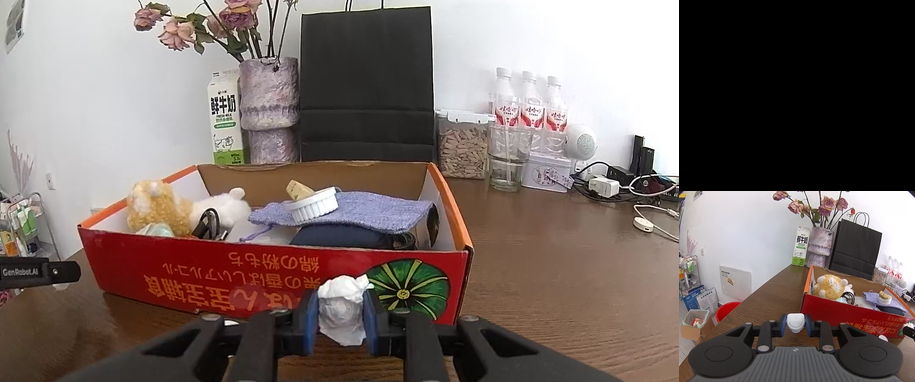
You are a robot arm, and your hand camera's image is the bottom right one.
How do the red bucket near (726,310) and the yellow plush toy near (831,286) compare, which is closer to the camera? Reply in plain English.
The red bucket near (726,310) and the yellow plush toy near (831,286) differ in depth, and the closer of them is the yellow plush toy.
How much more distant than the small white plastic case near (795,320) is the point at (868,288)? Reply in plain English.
In this image, the point at (868,288) is behind the small white plastic case near (795,320) by roughly 246 mm.
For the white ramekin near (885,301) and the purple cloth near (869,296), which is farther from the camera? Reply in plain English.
Between the white ramekin near (885,301) and the purple cloth near (869,296), the one lying at greater depth is the purple cloth.
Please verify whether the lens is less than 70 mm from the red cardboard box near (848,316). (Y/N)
N
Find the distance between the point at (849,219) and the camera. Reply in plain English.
The photo places the point at (849,219) at a depth of 521 mm.
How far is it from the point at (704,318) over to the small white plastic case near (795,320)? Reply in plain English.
The distance separating the point at (704,318) and the small white plastic case near (795,320) is roughly 876 mm.
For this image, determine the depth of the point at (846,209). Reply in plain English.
The point at (846,209) is at a depth of 501 mm.
